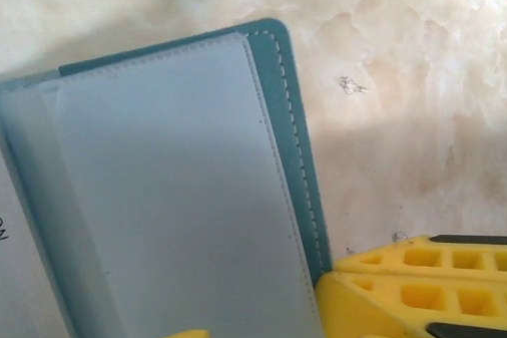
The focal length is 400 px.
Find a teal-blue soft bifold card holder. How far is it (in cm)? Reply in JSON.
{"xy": [159, 159], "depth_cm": 9.7}
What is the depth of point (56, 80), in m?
0.09
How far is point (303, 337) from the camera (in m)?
0.11
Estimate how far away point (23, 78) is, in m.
0.10
